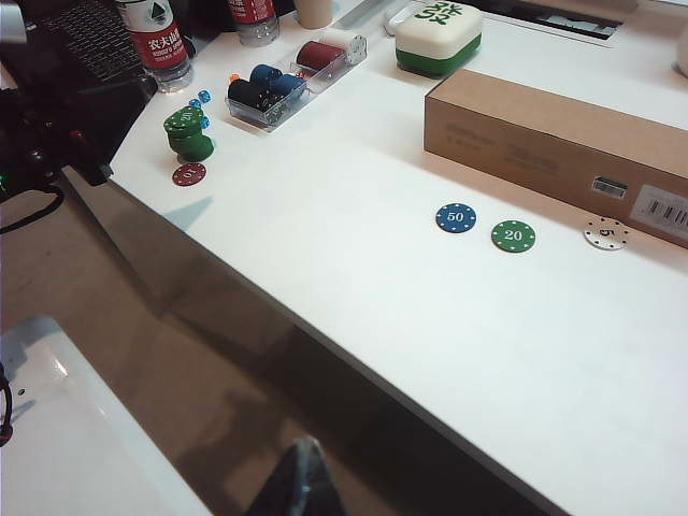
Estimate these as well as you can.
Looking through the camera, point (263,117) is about 59.8 cm away.
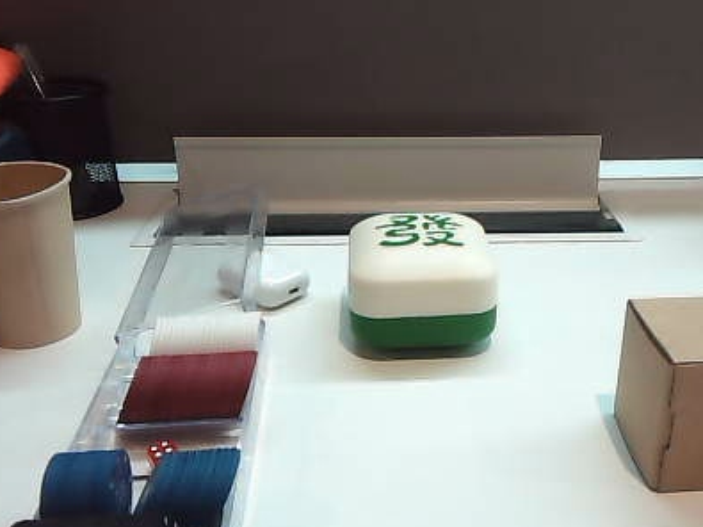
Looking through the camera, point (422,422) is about 40.7 cm away.
